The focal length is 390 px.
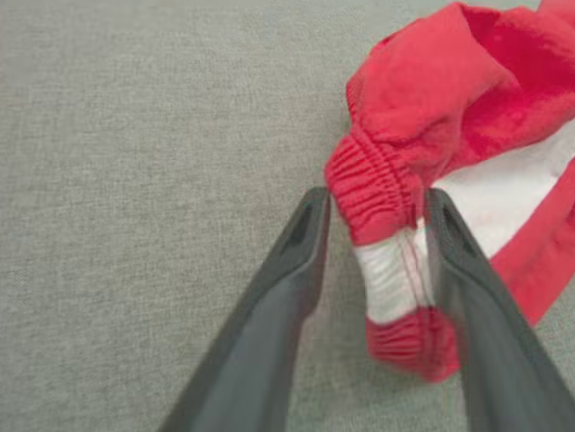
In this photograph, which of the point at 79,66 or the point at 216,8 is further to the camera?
the point at 216,8

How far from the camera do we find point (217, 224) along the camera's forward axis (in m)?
0.184

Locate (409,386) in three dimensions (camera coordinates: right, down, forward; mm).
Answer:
(48, 67, 152)

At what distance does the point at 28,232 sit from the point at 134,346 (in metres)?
0.068

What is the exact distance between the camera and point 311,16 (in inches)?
12.10

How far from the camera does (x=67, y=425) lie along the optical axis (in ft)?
0.469

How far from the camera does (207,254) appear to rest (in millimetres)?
175

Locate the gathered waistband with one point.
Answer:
(372, 184)

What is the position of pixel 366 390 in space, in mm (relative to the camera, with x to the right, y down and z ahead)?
(31, 66, 151)

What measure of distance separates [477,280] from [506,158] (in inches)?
3.94

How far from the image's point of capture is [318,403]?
0.148 meters

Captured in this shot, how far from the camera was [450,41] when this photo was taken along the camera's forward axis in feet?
0.379

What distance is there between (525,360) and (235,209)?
0.477 ft

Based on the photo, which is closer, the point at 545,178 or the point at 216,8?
the point at 545,178

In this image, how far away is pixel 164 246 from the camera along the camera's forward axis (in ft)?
0.580

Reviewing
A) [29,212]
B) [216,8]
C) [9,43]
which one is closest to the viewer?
[29,212]

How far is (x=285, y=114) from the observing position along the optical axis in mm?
227

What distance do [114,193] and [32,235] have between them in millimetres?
34
